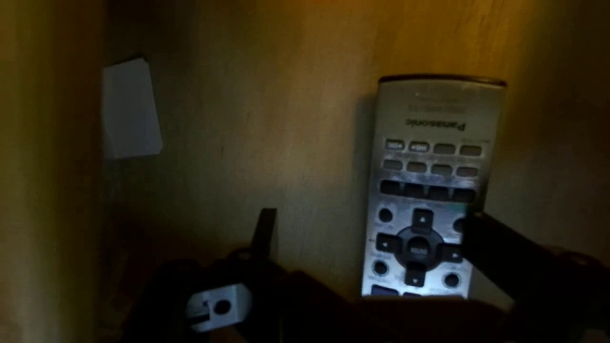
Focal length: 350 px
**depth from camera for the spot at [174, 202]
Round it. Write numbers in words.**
Twenty-three centimetres.

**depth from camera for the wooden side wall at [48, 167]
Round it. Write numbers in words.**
Five centimetres.

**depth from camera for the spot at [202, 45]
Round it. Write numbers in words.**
Twenty centimetres.

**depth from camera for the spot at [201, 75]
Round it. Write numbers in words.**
Twenty-one centimetres.

